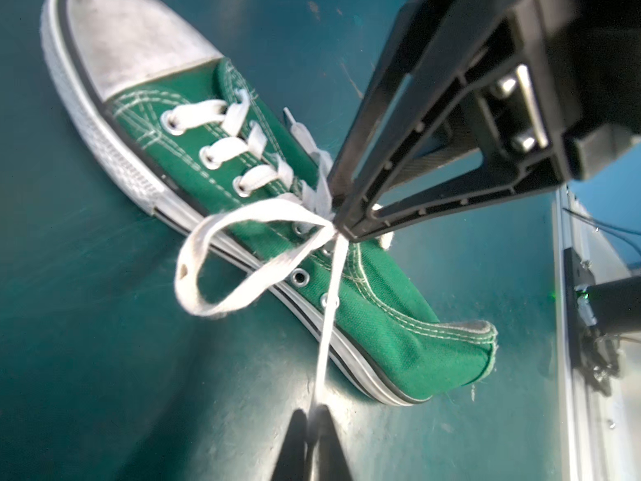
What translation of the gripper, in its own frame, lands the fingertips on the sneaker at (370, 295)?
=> right by 1 in, up by 0 in, forward by 2 in
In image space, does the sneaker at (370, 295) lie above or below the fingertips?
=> above
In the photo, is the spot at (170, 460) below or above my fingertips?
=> below
